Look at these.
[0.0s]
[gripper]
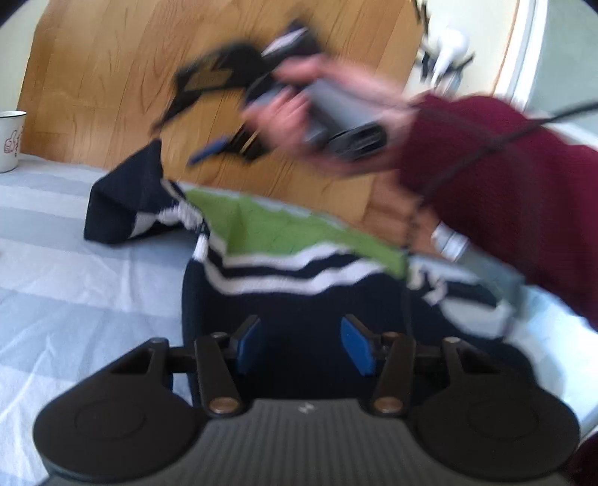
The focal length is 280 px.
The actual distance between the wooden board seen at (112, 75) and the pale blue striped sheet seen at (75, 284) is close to 389 millimeters.
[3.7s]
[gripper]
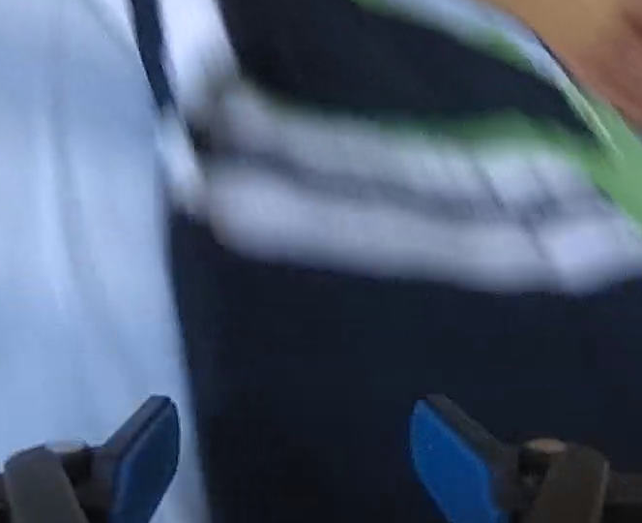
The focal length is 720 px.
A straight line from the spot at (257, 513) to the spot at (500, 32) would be 400 millimeters long.
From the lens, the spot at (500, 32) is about 466 millimeters away.
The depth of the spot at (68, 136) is 200 millimeters.
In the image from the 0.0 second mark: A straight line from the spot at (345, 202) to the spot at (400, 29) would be 420 millimeters long.
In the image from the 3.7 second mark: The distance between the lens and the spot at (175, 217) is 201 millimeters.
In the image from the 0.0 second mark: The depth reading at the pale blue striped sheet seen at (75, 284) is 144 millimeters.
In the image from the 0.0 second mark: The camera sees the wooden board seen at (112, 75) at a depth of 298 millimeters.
